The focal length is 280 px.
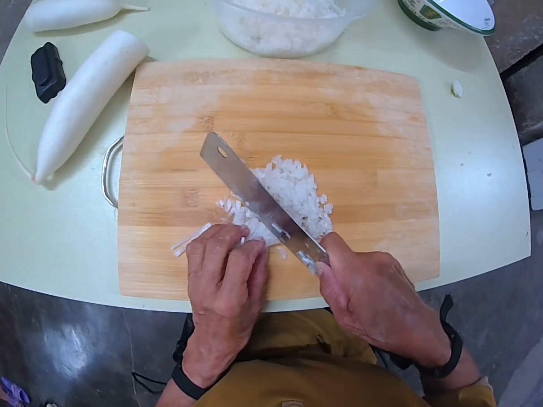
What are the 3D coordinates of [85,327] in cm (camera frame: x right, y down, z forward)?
(-76.2, 53.2, 87.1)

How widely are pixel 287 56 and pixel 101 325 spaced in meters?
1.127

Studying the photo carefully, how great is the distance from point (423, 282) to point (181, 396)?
1.024 feet

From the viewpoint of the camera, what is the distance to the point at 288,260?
279 mm

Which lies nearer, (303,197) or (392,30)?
(303,197)

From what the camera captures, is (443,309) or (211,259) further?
(443,309)

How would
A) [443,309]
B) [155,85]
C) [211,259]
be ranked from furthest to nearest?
[155,85] > [443,309] > [211,259]

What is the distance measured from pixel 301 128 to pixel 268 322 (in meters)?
0.278

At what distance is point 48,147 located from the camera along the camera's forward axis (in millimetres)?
237

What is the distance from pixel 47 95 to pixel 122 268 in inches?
10.71

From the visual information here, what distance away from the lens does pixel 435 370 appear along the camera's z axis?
0.188 meters

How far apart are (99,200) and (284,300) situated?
0.237 metres

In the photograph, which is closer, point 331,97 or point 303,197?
point 303,197

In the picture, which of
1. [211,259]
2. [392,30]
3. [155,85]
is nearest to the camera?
[211,259]

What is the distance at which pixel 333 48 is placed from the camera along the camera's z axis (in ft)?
1.099

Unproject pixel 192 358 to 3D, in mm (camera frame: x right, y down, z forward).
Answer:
(-80, 161, 245)

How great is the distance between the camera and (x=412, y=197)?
0.997 feet

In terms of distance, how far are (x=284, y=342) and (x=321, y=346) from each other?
0.179 feet

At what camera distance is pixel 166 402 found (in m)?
0.243

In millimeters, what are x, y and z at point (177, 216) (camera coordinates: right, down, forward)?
(-97, 14, 276)

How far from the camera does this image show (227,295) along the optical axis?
8.26 inches

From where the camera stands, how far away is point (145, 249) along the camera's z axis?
0.267 m

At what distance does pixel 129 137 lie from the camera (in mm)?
276
